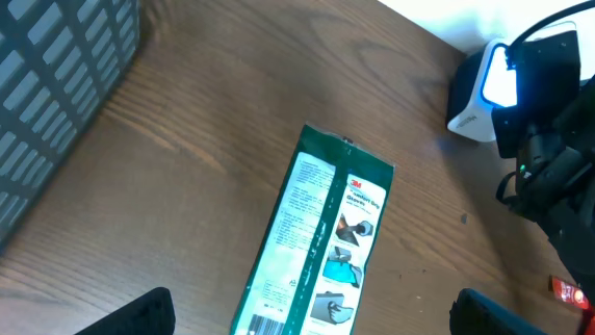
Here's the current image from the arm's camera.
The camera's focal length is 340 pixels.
range to the grey slatted basket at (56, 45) from gripper tips	9.0 inches
the packet at (292, 327) sideways distance from gripper	Left by 0.7 inches
Own-frame vertical fingertip shift toward the packet at (292, 327)	Down
